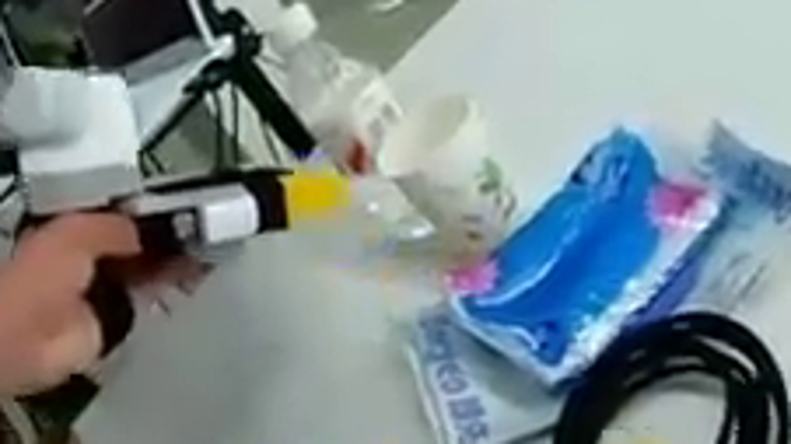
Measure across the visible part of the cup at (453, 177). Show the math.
Physical size ≈ 5.7 cm
Opposite edges: (417, 209), (492, 145)
Apparent size = √((492 - 417)² + (209 - 145)²) = 99 px
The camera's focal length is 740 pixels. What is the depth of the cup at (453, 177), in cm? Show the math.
Depth = focal length × physical size / apparent size = 740 × 5.7 / 99 = 42.6 cm
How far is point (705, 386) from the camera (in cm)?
28.7
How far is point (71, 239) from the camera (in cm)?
30.8
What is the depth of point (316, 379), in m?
0.427
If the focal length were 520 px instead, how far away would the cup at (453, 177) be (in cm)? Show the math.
Depth = focal length × physical size / apparent size = 520 × 5.7 / 99 = 29.9 cm
